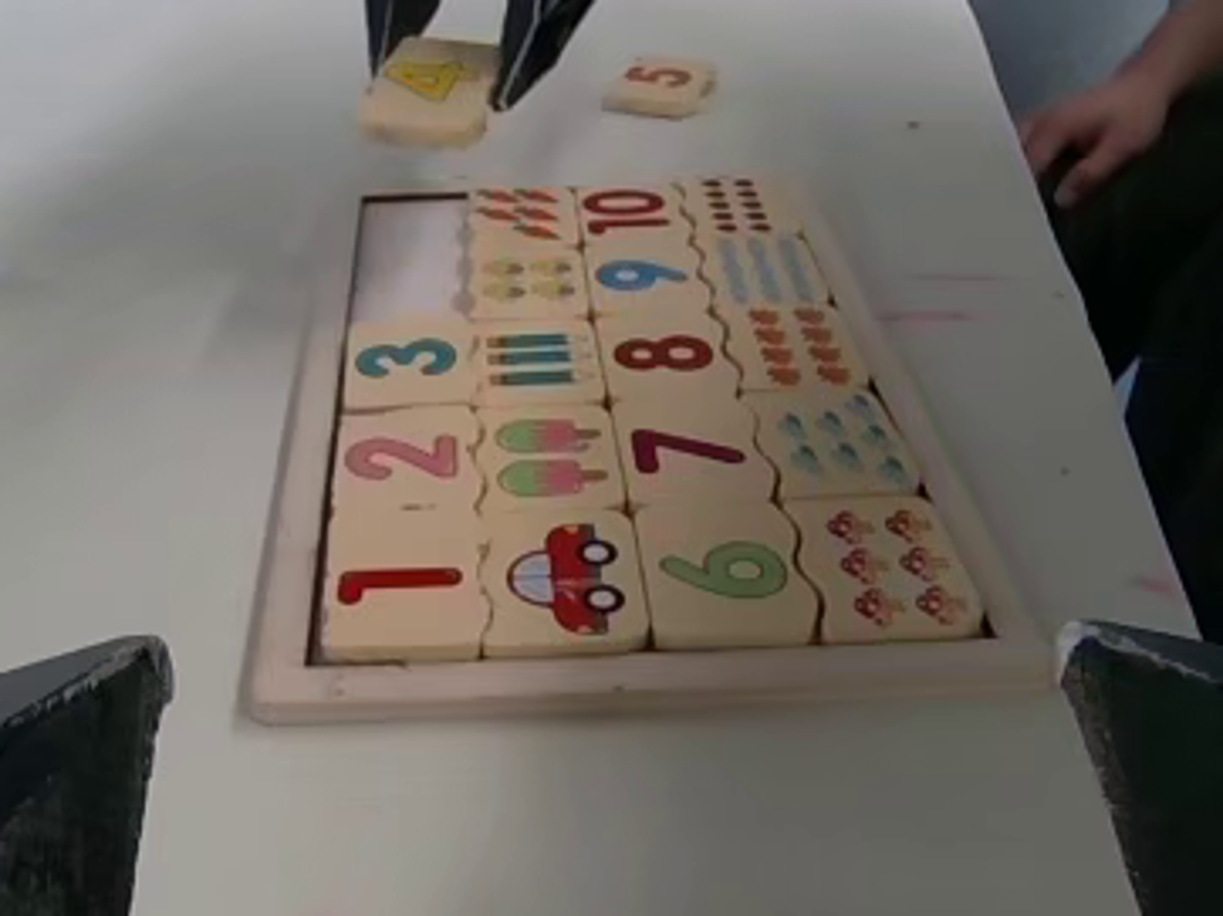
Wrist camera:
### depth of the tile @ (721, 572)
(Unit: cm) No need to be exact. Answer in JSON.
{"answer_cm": 23}

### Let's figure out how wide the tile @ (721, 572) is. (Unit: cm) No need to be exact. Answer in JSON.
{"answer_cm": 3}

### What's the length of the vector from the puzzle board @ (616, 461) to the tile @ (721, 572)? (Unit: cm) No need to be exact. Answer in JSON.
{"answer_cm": 4}

